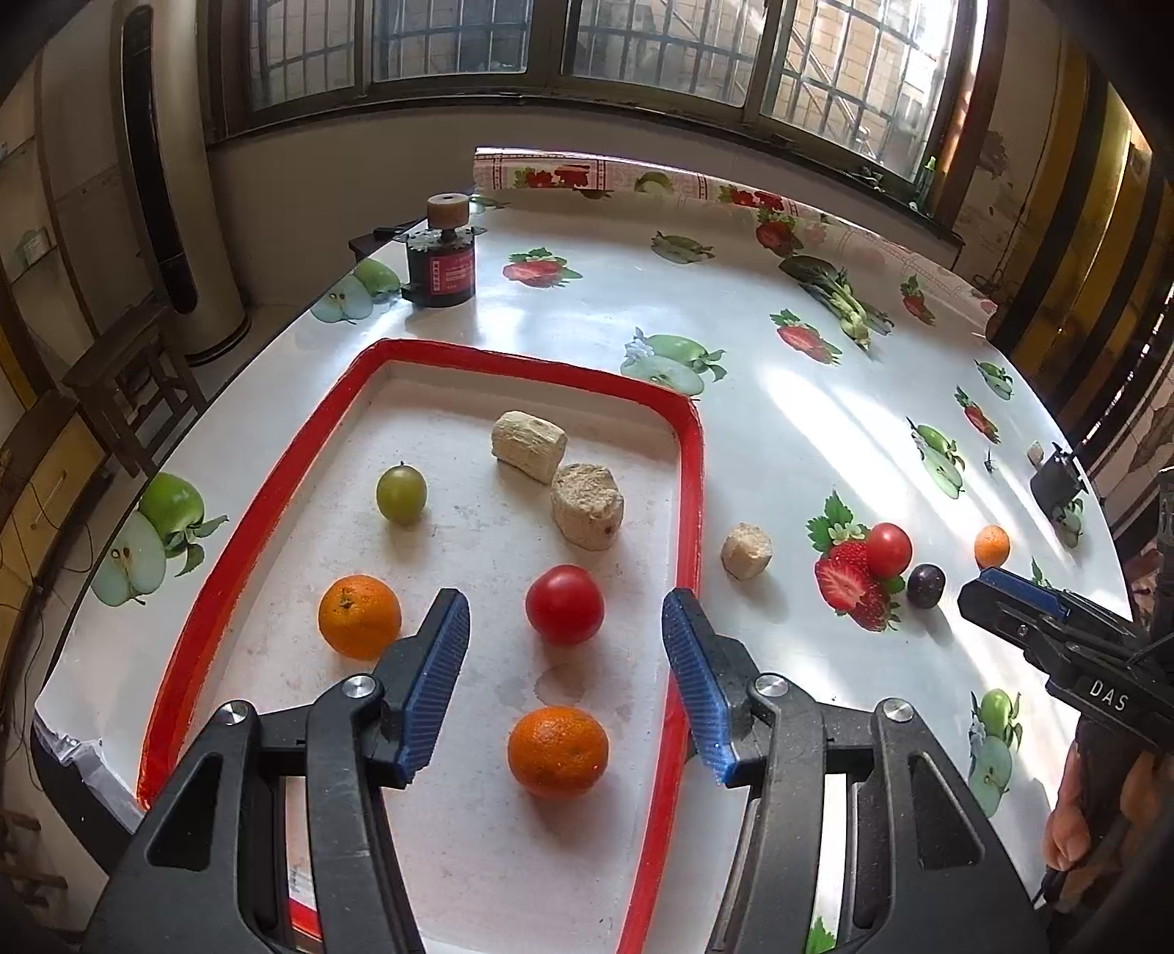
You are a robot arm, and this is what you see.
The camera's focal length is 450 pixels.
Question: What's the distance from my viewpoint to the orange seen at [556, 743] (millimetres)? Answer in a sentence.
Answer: From where the picture was taken, the orange seen at [556, 743] is about 134 mm away.

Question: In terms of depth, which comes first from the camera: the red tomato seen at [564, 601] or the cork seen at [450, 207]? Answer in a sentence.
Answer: Looking at the red tomato seen at [564, 601] and the cork seen at [450, 207], what sits nearer the lens is the red tomato.

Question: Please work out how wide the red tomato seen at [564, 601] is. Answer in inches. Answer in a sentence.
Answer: The red tomato seen at [564, 601] measures 1.2 in across.

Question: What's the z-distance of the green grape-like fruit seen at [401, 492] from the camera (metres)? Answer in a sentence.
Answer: The green grape-like fruit seen at [401, 492] is at a depth of 0.203 m.

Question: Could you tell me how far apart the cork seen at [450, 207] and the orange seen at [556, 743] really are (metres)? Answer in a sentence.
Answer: The orange seen at [556, 743] lies at a distance from the cork seen at [450, 207] of about 0.343 m.

